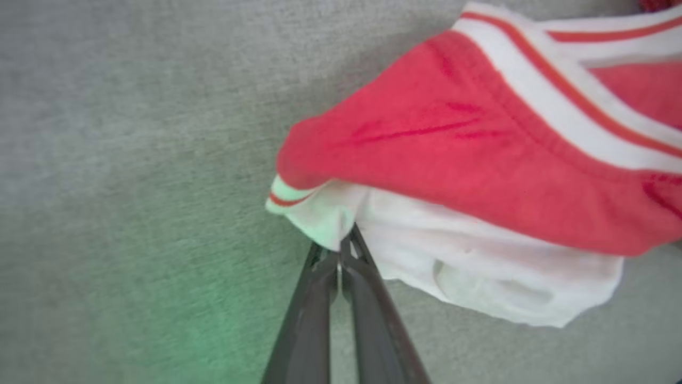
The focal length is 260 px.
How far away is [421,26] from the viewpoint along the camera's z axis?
11.8cm

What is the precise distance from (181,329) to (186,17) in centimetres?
12.5

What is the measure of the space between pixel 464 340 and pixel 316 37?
0.16 metres

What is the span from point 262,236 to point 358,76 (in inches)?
3.10

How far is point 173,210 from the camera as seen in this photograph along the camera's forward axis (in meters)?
0.10

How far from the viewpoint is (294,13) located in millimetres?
109

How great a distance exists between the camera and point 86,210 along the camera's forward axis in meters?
0.10

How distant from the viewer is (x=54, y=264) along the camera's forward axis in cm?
9.5

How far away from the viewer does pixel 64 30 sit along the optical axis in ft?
0.31

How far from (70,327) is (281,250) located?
87mm

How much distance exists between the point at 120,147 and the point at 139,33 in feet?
0.15

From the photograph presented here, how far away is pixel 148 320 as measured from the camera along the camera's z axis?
0.10m

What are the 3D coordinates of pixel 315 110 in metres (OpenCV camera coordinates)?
(-0.010, -0.032, 0.110)

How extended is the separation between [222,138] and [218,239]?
4.0cm

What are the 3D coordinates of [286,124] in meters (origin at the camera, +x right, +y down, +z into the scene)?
(-0.022, -0.025, 0.108)

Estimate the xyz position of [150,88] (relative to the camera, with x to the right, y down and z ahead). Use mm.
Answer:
(-73, -38, 99)

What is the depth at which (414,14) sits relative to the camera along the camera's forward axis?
0.12 metres

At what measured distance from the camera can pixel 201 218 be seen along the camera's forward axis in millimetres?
103
